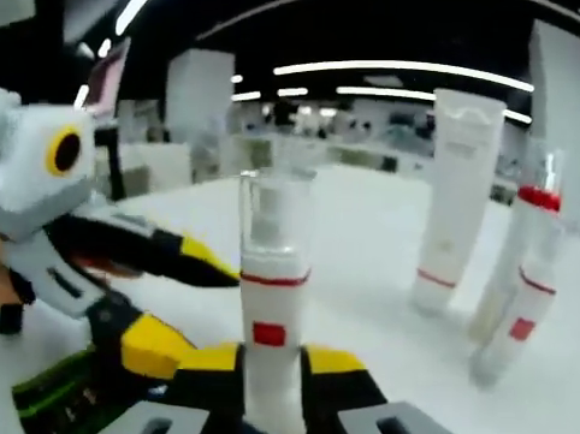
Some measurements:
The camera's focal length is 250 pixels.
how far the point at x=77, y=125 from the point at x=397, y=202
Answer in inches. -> Just about 23.3 inches.
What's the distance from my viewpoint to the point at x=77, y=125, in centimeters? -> Its depth is about 9.7 centimeters.
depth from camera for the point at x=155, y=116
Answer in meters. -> Approximately 4.152 meters.
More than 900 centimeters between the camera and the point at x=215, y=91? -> No.
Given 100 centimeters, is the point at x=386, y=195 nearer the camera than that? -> Yes.
